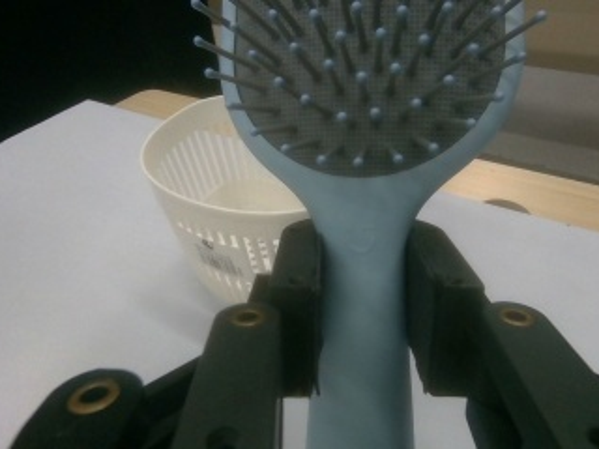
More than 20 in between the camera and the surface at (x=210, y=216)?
no
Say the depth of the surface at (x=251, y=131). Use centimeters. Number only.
8.9
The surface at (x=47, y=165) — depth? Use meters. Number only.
0.462
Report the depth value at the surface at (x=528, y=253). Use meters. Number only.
0.298
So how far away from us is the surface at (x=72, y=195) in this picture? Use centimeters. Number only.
41.5
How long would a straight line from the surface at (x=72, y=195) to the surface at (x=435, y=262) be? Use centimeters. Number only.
42.1
